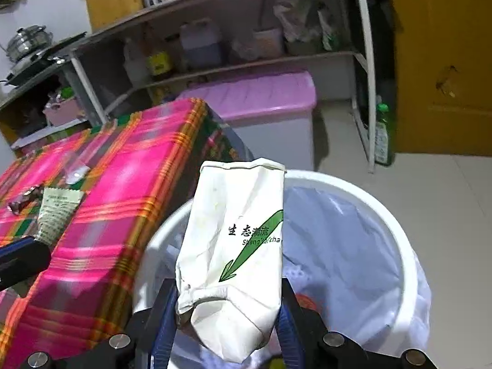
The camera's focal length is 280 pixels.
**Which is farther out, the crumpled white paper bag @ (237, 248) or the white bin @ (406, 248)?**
the white bin

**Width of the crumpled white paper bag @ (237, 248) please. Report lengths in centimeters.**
4.4 centimeters

